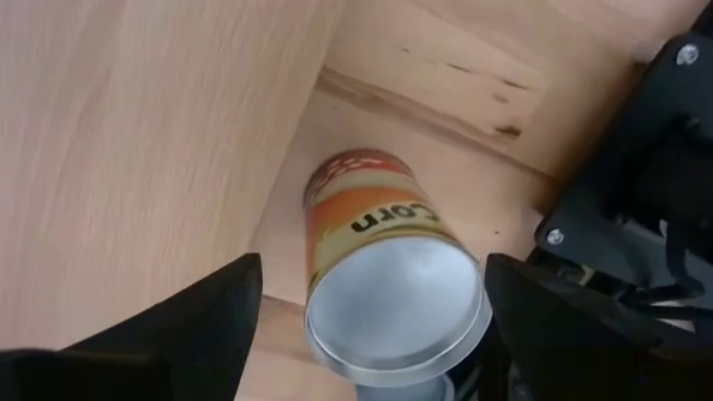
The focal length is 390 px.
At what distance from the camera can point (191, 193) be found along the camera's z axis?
163 millimetres

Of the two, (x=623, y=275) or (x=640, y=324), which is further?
(x=623, y=275)

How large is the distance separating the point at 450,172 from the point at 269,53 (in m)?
0.12

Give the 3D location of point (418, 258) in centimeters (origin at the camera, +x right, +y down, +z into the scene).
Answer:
(2.0, 1.9, 12.7)

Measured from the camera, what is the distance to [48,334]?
183mm

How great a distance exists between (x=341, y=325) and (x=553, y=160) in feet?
0.54

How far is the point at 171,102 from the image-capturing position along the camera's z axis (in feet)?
0.48

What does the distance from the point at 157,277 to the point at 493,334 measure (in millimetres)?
199

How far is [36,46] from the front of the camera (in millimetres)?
134

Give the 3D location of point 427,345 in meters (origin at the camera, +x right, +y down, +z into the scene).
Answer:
(0.026, 0.052, 0.141)

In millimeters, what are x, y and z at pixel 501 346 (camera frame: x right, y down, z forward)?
(89, 90, 242)

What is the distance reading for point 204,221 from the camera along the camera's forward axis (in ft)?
0.55

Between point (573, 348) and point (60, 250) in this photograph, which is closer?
point (573, 348)

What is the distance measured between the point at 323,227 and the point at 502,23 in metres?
0.14

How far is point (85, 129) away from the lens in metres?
0.15

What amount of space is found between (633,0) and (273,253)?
0.757 feet

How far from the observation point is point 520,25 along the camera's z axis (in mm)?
195

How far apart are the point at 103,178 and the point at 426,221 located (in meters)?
0.13

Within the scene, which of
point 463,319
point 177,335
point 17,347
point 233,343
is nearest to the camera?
point 177,335

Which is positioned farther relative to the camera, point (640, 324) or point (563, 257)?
point (563, 257)

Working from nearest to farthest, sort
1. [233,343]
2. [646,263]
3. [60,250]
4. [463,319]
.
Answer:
[233,343], [463,319], [60,250], [646,263]

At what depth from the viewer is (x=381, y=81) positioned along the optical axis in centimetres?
19.7

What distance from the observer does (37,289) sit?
0.17 metres
